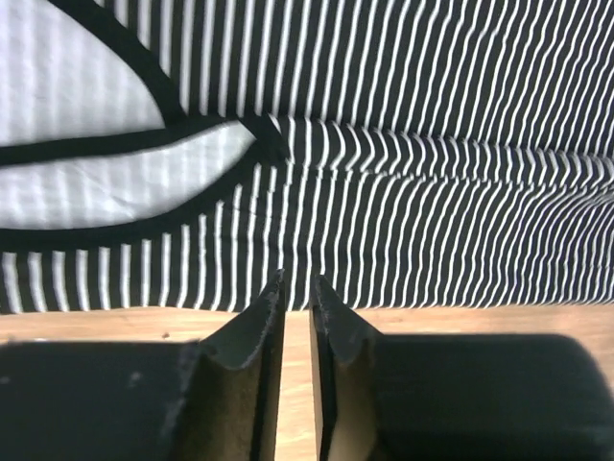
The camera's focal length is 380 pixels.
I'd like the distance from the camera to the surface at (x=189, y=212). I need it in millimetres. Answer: 211 millimetres.
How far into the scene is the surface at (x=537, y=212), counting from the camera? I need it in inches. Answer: 11.8 inches.
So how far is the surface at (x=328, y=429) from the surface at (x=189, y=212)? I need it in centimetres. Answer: 17.0 centimetres.
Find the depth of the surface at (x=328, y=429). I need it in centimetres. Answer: 6.3 centimetres.
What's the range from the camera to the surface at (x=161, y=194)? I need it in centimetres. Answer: 20.3 centimetres.
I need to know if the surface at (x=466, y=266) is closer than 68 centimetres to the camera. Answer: Yes.
